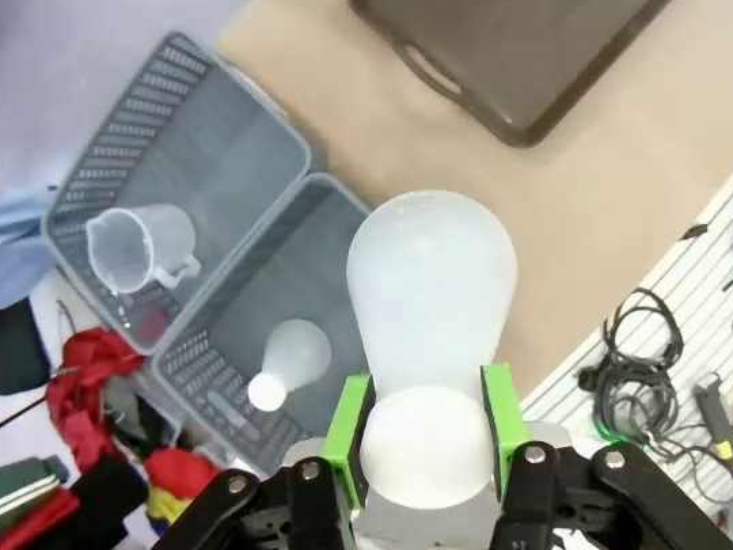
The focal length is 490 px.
Query: In terms of depth, which comes first from the camera: the white conical flask at (432, 287) or the spot at pixel (122, 493)?
Result: The white conical flask at (432, 287).
Query: What's the camera's distance to the spot at pixel (531, 281)?
Result: 570 mm.
Query: Which is further into the scene, the spot at pixel (334, 332) or the spot at pixel (118, 409)?
Result: The spot at pixel (118, 409).
Query: Measure the white conical flask at (432, 287) to the spot at pixel (122, 493), straight line.
Result: 1638 mm.
Query: Looking at this photo, what's the depth of the spot at pixel (188, 443)?
Result: 1624 mm.
Query: How much distance lies between the spot at pixel (334, 332) and the spot at pixel (531, 281), point to point?
Result: 250 mm.
Query: Depth estimate for the spot at pixel (315, 18), please.
Result: 542 mm.
